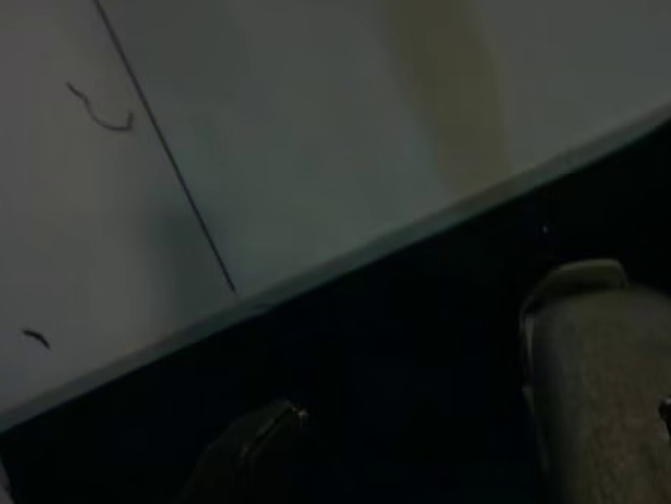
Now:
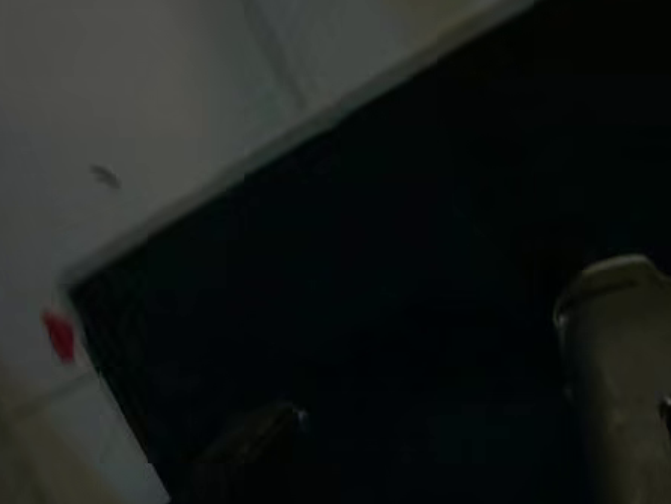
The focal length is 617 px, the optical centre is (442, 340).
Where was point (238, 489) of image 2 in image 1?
on the gripper
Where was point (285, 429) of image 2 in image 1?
on the gripper
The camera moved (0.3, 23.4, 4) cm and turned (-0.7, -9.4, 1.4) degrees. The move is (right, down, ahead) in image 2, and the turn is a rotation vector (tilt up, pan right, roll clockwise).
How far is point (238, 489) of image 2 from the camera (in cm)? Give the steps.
Same point in image 1: it moves with the camera, so can't triangulate
Depth by eye: about 7.9 cm
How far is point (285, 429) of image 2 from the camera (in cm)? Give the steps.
Same point in image 1: it moves with the camera, so can't triangulate
Depth by eye: about 9.6 cm
